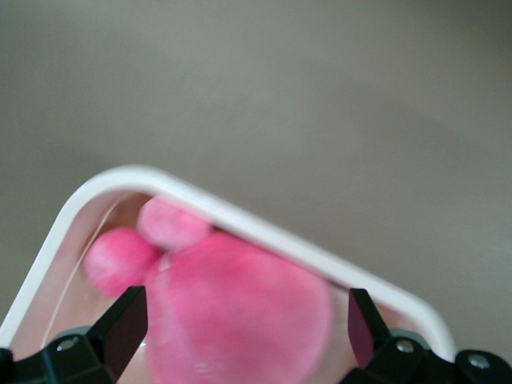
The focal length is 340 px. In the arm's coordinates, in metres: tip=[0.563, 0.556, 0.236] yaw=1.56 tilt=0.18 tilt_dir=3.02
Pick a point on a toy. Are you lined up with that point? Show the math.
Toy: at (239, 315)
Spot straight below the gripper: (257, 254)
Error right in the picture: about -0.014 m
Error up in the picture: about -0.046 m
Picture right, in the arm's axes = (cos(yaw), sin(yaw)) = (cos(1.56), sin(1.56)) = (0.011, 1.000)
Picture up, in the arm's axes = (-sin(yaw), cos(yaw)) = (-1.000, 0.011)
Move = error right * picture right + error up * picture up = -0.014 * (0.011, 1.000) + (-0.046) * (-1.000, 0.011) = (0.046, -0.015) m
New position = tip + move = (0.563, 0.556) + (0.046, -0.015) = (0.609, 0.541) m
Length of the move = sqrt(0.046^2 + (-0.015)^2) = 0.048 m
Lined up (within 0.02 m)? 0.048 >= 0.02, so no
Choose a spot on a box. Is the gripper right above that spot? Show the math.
Box: at (56, 300)
Spot straight below the gripper: (257, 254)
Error right in the picture: about -0.169 m
Error up in the picture: about -0.039 m
Picture right, in the arm's axes = (cos(yaw), sin(yaw)) = (cos(1.56), sin(1.56)) = (0.011, 1.000)
Picture up, in the arm's axes = (-sin(yaw), cos(yaw)) = (-1.000, 0.011)
Move = error right * picture right + error up * picture up = -0.169 * (0.011, 1.000) + (-0.039) * (-1.000, 0.011) = (0.037, -0.169) m
New position = tip + move = (0.563, 0.556) + (0.037, -0.169) = (0.600, 0.387) m
Length of the move = sqrt(0.037^2 + (-0.169)^2) = 0.173 m
Lined up (within 0.02 m)? 0.173 >= 0.02, so no
